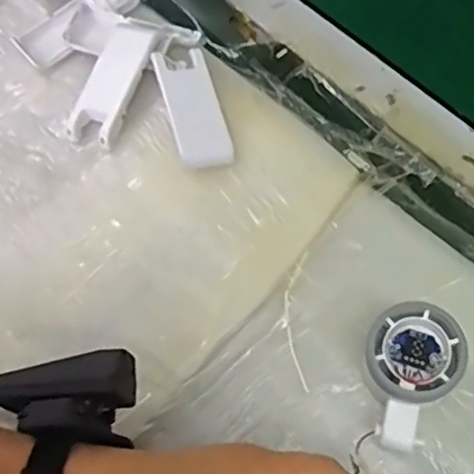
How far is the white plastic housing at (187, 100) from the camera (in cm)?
45.2
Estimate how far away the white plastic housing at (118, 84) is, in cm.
46.3
